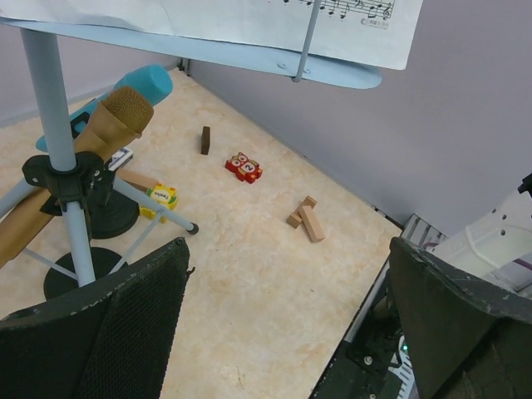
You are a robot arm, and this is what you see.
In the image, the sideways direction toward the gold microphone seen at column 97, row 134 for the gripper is left.
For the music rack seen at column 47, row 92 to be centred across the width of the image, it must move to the right.
